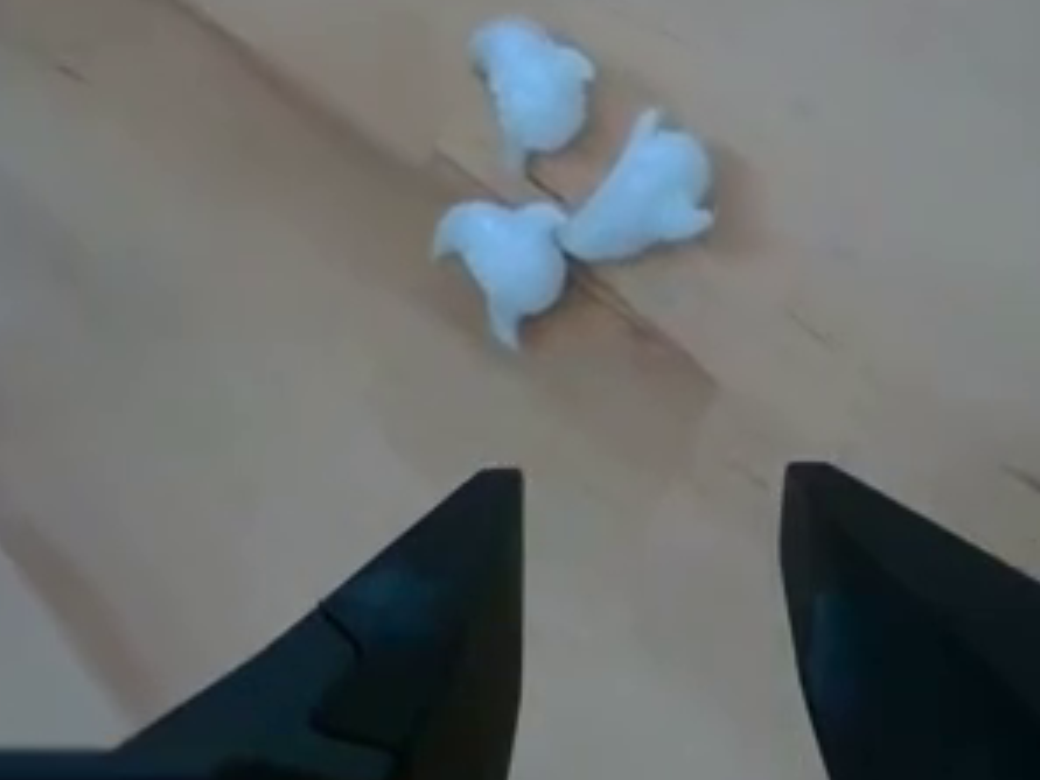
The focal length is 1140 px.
Is the small white trinket at (534, 71) over 0.03m wide?
a: Yes b: No
b
Does the small white trinket at (534, 71) need to move down or up in the image so that it reaches the white Halloween decoration trinket at (502, 236)?
a: up b: down
b
